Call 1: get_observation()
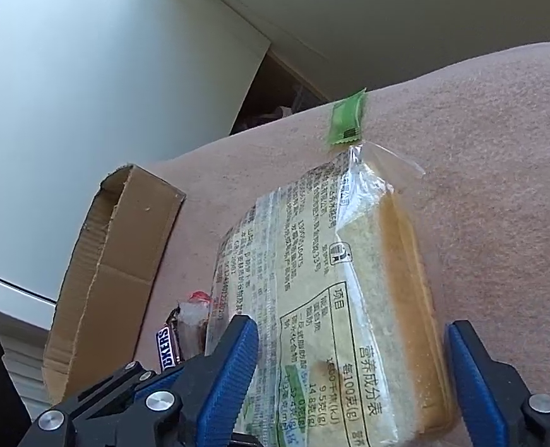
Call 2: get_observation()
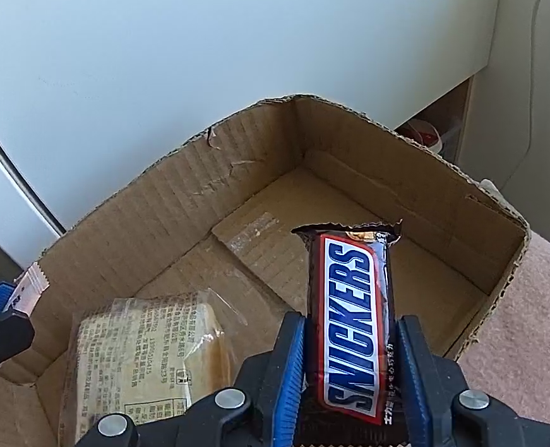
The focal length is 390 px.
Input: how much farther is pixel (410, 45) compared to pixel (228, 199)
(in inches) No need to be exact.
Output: Approx. 6 inches
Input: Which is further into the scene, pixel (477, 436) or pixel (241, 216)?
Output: Pixel (241, 216)
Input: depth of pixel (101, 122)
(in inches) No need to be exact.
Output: Approx. 9 inches
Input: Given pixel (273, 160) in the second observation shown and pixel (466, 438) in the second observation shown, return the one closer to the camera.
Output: Pixel (466, 438) in the second observation shown
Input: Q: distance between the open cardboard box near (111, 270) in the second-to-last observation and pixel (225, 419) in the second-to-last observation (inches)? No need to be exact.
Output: Approx. 11 inches
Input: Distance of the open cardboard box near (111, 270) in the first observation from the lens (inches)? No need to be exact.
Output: Approx. 13 inches
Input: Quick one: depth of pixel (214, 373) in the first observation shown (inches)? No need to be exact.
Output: Approx. 4 inches
